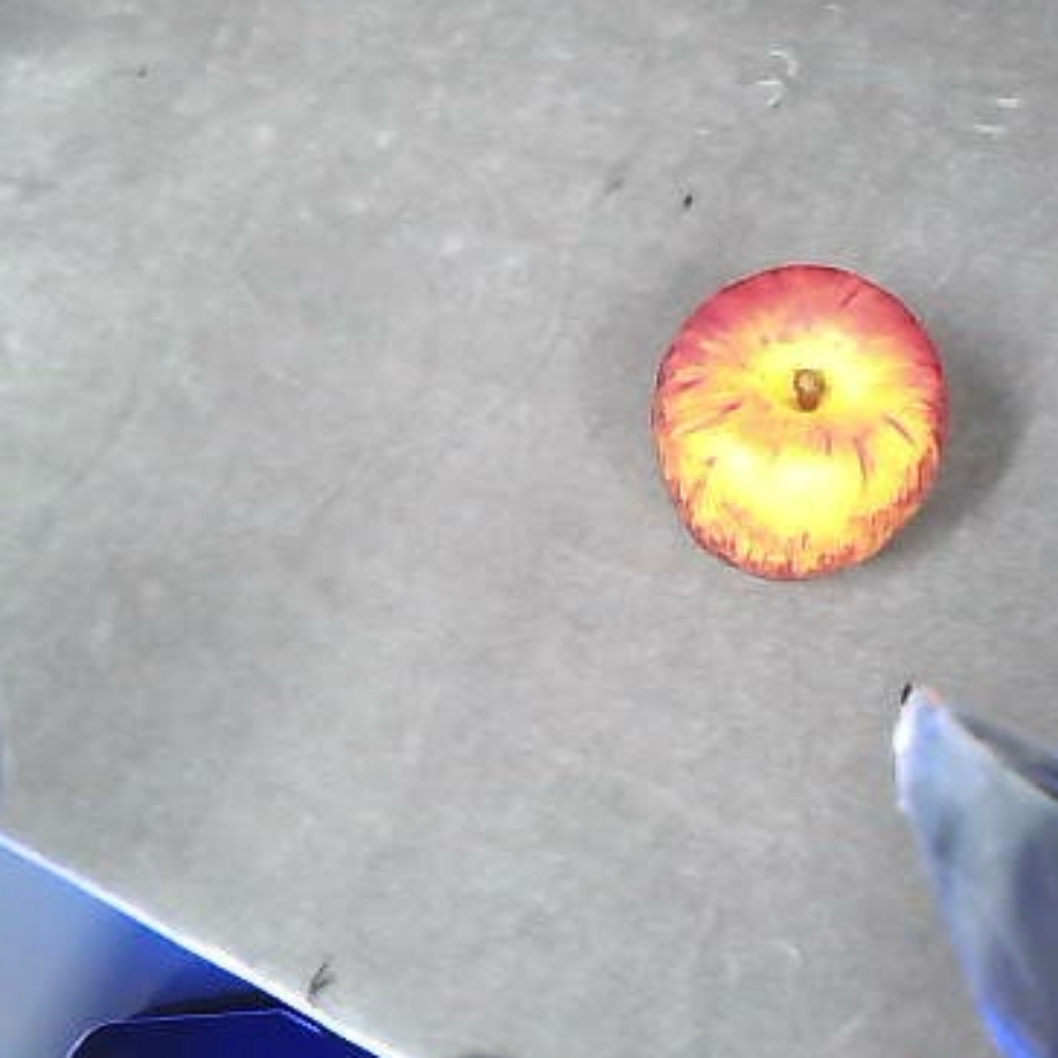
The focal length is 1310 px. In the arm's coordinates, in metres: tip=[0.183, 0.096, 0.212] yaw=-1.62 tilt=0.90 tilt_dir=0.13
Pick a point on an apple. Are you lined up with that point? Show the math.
Apple: at (803, 399)
Where the gripper would land if lowered straight down: (639, 1003)
Gap right in the picture ≈ 0.050 m
Gap up in the picture ≈ 0.121 m
Picture right, in the arm's axes = (cos(yaw), sin(yaw)) = (cos(-1.62), sin(-1.62)) = (-0.049, -0.999)
Picture up, in the arm's axes = (-sin(yaw), cos(yaw)) = (0.999, -0.049)
Move = gap right * picture right + gap up * picture up = 0.050 * (-0.049, -0.999) + 0.121 * (0.999, -0.049) = (0.118, -0.056) m
New position = tip + move = (0.183, 0.096) + (0.118, -0.056) = (0.301, 0.040) m
Length of the move = sqrt(0.118^2 + (-0.056)^2) = 0.131 m
Lined up (within 0.02 m)? 0.131 >= 0.02, so no
